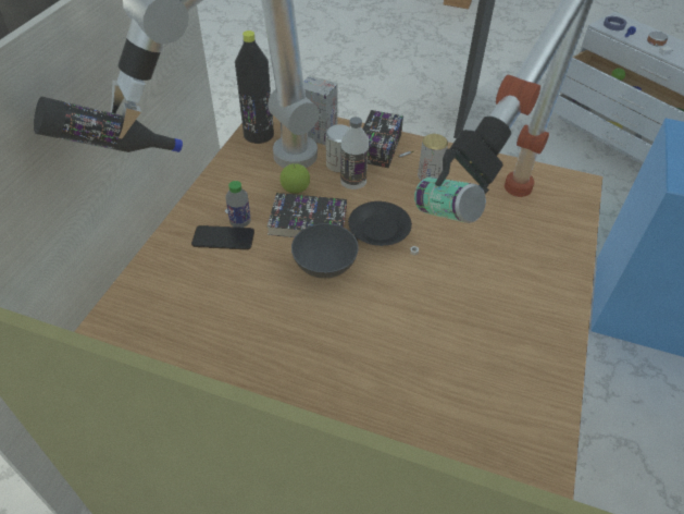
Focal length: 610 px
1. Find the depth of the can at column 432, row 156.
[A] 1.5 m [B] 1.0 m
[A]
2. How far off is pixel column 512, row 158 from whoever took this picture?
[A] 3.6 m [B] 1.7 m
[B]
3. Need to know the nearer one: pixel column 530, row 107 or the phone at column 223, row 237.
[A] the phone at column 223, row 237 [B] pixel column 530, row 107
[B]
4. Say which is nearer to the lens: the bottle at column 253, row 90 or pixel column 575, row 489.
[A] the bottle at column 253, row 90 [B] pixel column 575, row 489
[A]
5. When you look at this photo, can you tell me which of the two, pixel column 255, row 49 or pixel column 605, row 314, is positioned farther away from the camera that took it?
[A] pixel column 605, row 314 [B] pixel column 255, row 49
[A]
6. Let me know the depth of pixel column 204, row 223.
[A] 6.4 m [B] 13.2 m [C] 1.5 m [D] 3.1 m
[C]
